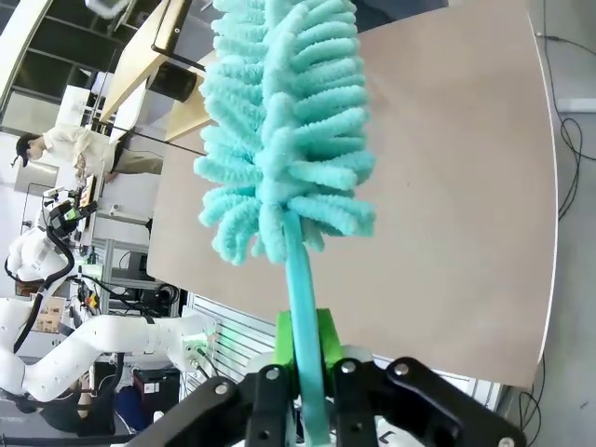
- Which is the far one, the point at column 93, row 422 or the point at column 446, row 257?
- The point at column 93, row 422 is the farther one.
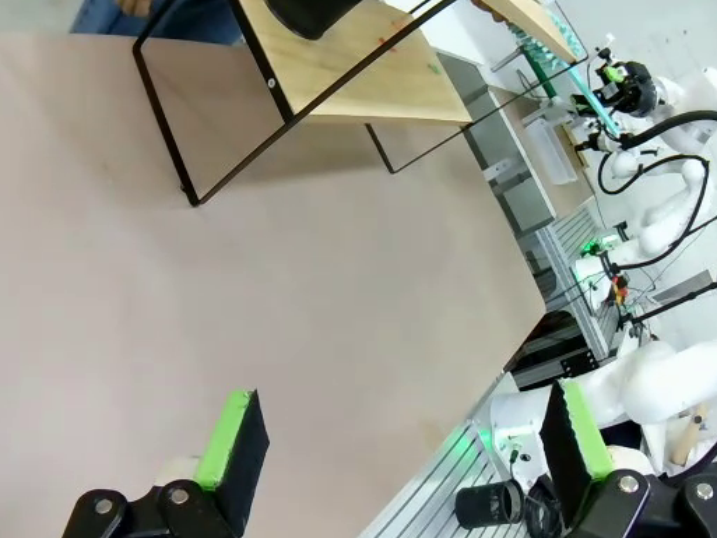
- Which is the far one, the point at column 4, row 52 or the point at column 269, row 172?
- The point at column 269, row 172 is the farther one.
